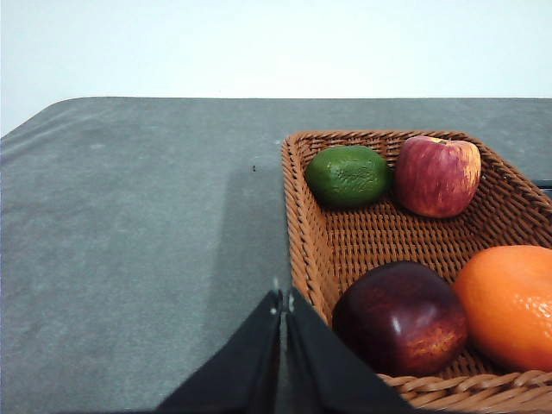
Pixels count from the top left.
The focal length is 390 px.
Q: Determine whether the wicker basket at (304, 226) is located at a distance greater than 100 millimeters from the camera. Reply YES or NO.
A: YES
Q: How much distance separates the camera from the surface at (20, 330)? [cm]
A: 26.2 centimeters
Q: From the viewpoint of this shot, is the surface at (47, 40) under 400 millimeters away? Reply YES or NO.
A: NO
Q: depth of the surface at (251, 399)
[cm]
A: 7.2 centimeters
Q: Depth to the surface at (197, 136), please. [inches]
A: 22.1 inches
